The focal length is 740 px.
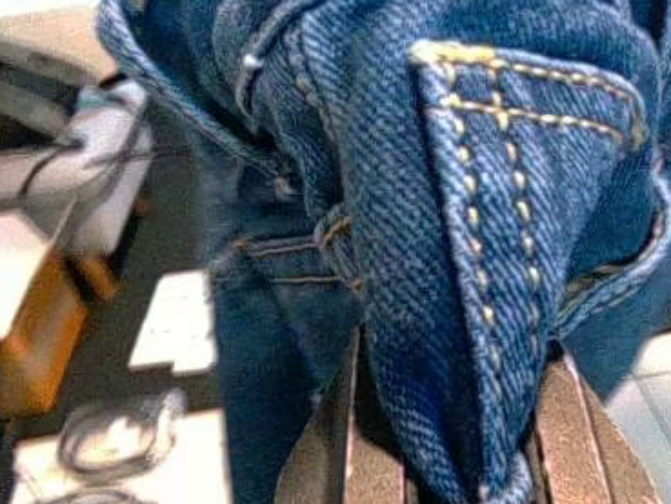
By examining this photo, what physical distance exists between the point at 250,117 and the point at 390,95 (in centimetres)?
4.0

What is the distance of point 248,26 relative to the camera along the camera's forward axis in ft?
0.315

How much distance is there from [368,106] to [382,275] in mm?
17

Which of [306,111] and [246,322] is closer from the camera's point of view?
[306,111]

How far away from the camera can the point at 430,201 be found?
68mm

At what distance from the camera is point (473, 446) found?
70mm

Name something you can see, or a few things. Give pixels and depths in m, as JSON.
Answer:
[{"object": "denim", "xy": [490, 248], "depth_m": 0.068}]

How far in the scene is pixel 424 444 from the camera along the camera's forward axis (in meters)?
0.070

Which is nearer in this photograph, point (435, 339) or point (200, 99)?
point (435, 339)

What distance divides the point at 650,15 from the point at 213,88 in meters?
0.078

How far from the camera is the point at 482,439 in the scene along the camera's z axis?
0.069 meters

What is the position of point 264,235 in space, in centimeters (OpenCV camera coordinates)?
(-1.2, -0.3, 13.3)

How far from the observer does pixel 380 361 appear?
72mm

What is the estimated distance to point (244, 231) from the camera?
137mm

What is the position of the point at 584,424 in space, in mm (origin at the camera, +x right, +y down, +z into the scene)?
(26, 18, 75)

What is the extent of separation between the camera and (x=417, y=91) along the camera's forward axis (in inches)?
2.76
